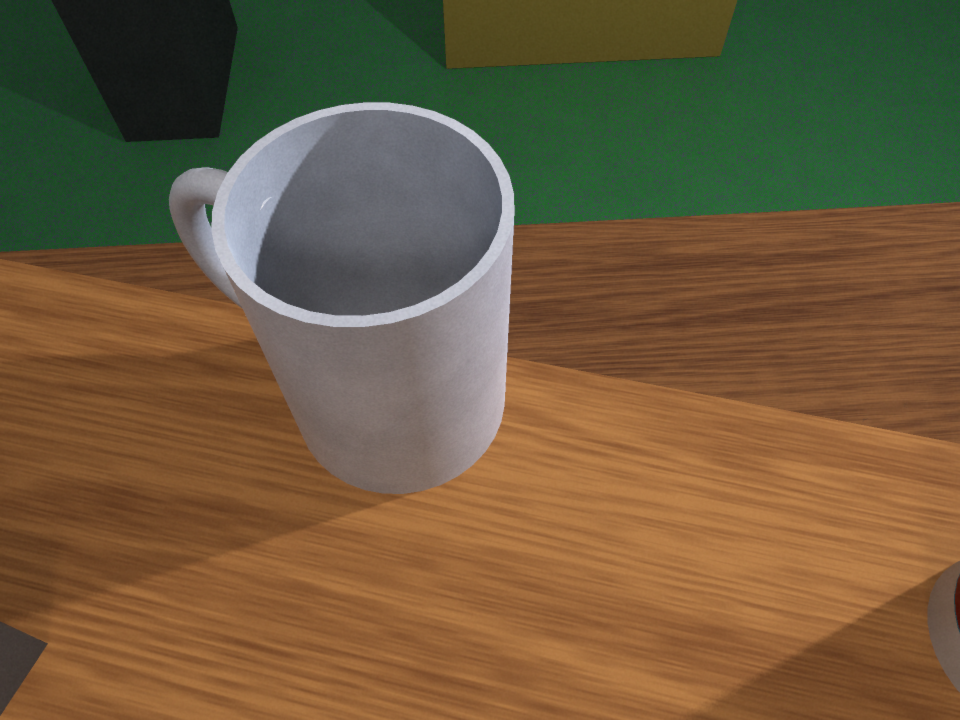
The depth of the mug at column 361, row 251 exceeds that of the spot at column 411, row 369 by 6.4 cm.
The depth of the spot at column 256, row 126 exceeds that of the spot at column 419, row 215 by 123.4 cm.
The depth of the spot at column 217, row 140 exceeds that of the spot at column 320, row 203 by 122.5 cm.
